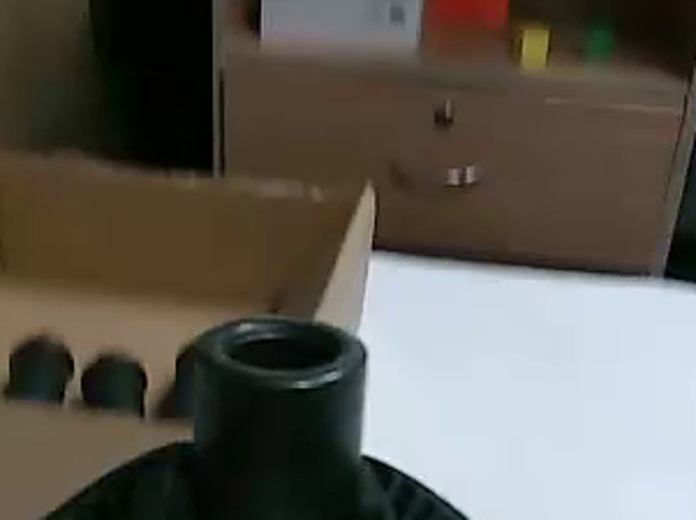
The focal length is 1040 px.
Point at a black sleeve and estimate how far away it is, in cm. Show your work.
Location: (276, 468)
Edge pixels: (198, 488), (363, 494)
Span in pixels = sqrt((363 - 198)^2 + (494 - 488)^2) = 165 px
Real span: about 2.0 cm
Depth = focal length * real span / span in pixels = 1040 * 2.0 / 165 = 12.6 cm
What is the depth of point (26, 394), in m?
0.318
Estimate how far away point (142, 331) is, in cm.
38.9
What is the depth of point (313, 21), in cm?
125.2
